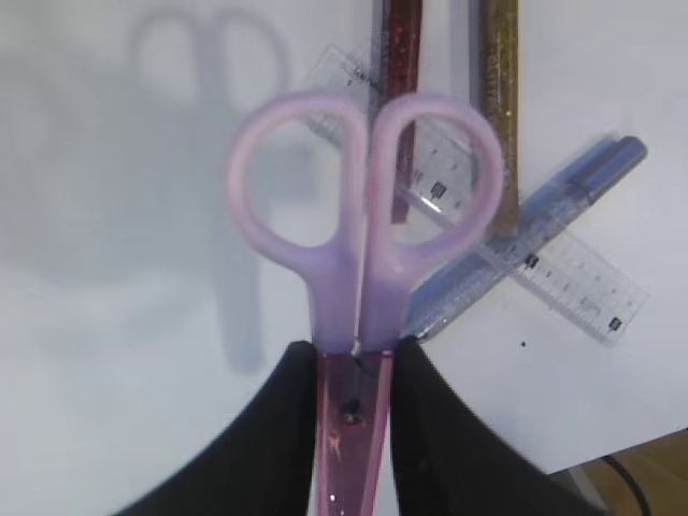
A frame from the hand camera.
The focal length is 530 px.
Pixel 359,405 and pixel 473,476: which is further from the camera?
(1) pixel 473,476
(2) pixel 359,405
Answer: (2) pixel 359,405
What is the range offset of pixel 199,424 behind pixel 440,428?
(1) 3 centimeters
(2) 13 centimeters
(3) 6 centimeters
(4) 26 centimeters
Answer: (2) 13 centimeters
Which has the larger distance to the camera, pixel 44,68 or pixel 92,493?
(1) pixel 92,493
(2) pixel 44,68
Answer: (1) pixel 92,493
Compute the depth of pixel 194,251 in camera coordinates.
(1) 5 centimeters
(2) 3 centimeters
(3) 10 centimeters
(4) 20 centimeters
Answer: (4) 20 centimeters
